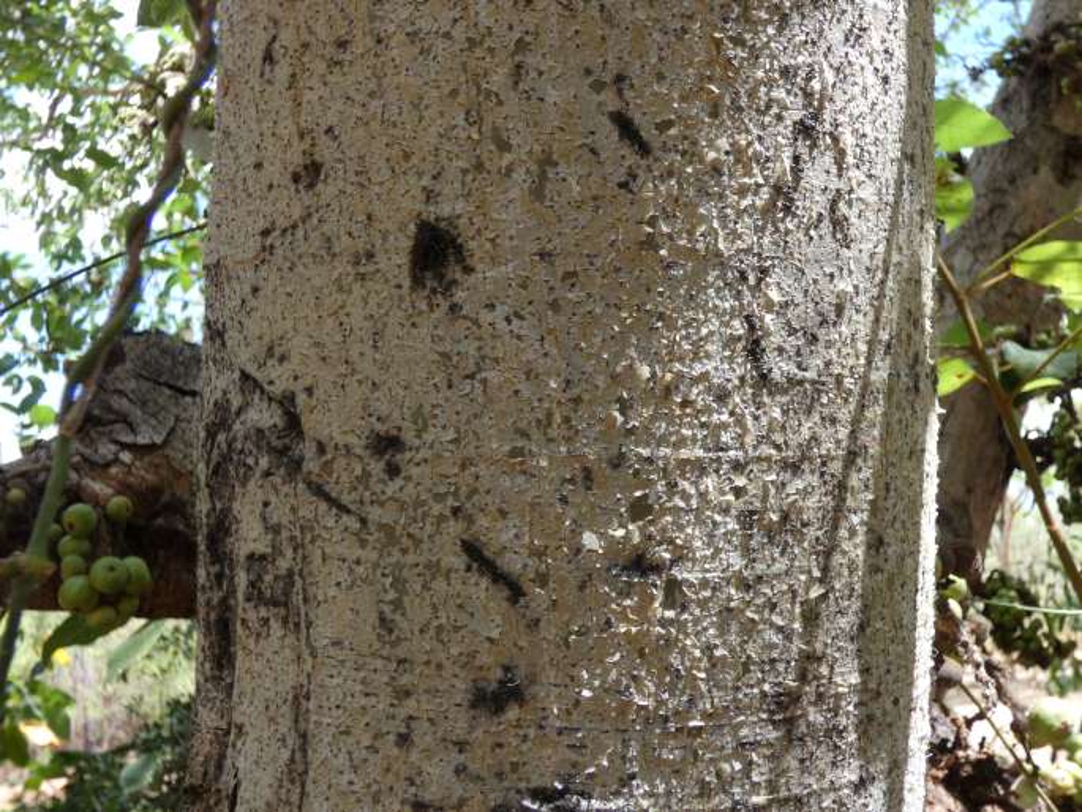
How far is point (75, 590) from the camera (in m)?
1.024
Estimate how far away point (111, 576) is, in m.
1.034
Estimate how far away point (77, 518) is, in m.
1.068
